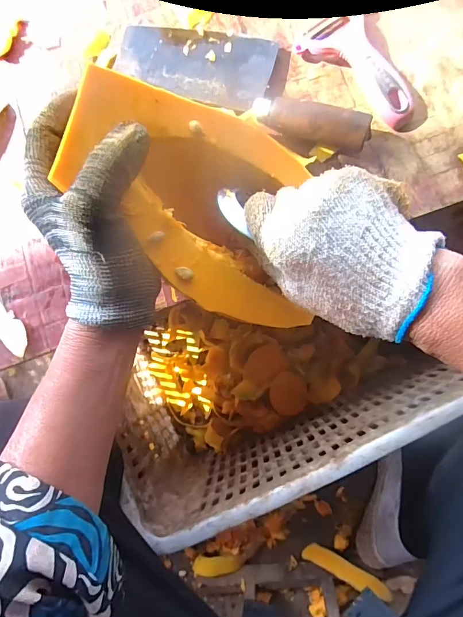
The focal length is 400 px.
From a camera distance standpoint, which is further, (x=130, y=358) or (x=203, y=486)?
(x=203, y=486)

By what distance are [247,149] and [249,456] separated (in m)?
0.428

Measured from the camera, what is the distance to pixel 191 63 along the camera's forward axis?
0.375 metres

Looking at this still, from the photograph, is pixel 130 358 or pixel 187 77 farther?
pixel 187 77

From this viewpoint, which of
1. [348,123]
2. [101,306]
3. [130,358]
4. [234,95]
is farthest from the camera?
[234,95]

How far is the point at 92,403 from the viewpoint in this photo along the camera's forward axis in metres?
0.231

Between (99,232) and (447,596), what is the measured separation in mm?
349

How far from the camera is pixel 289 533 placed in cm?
65.0

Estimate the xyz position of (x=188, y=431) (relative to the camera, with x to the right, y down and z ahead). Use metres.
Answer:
(-0.073, 0.211, 0.681)

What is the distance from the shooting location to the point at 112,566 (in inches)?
9.64

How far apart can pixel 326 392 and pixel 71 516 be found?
1.583 ft

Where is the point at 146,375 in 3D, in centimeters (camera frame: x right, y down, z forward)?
(-14.2, 11.1, 66.1)

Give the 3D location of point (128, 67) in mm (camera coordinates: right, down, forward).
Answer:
(-99, -231, 381)

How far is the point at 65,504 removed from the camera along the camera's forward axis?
21.9 cm

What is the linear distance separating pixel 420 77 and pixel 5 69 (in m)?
0.404

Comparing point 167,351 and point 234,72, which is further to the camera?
point 167,351

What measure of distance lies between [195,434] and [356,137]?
525 millimetres

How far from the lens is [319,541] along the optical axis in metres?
0.645

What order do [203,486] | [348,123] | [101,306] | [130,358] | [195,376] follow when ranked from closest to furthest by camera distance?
[101,306]
[130,358]
[348,123]
[203,486]
[195,376]

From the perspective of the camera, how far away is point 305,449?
1.604 feet

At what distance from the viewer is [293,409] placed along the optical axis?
2.055 ft

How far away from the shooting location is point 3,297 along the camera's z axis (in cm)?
36.6

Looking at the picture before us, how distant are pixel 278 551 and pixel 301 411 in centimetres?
23.7
